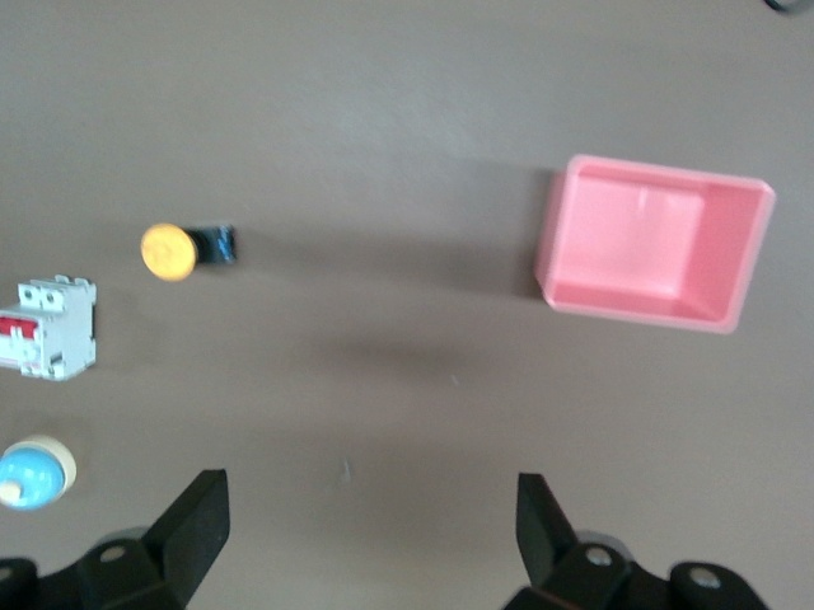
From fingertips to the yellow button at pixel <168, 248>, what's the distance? 10.2 inches
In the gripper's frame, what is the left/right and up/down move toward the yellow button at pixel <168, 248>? left by 6.2 inches, up by 3.1 inches
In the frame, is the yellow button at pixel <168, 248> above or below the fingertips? above
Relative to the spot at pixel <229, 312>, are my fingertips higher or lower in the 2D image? lower
